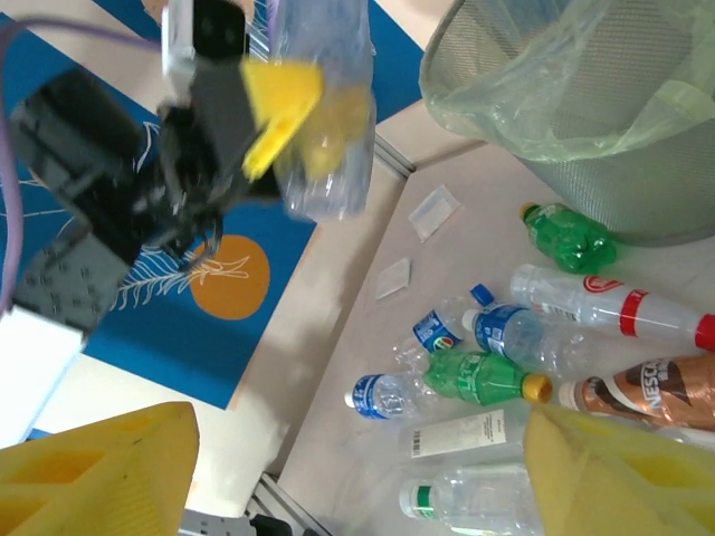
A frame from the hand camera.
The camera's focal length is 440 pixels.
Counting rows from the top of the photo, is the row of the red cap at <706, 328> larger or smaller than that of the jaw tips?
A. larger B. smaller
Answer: B
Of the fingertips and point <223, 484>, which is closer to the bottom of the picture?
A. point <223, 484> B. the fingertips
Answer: A
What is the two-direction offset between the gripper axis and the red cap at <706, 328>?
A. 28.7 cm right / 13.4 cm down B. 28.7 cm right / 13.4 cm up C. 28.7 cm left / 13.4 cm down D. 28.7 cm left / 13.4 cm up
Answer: A
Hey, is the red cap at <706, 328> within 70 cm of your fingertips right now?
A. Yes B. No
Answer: A
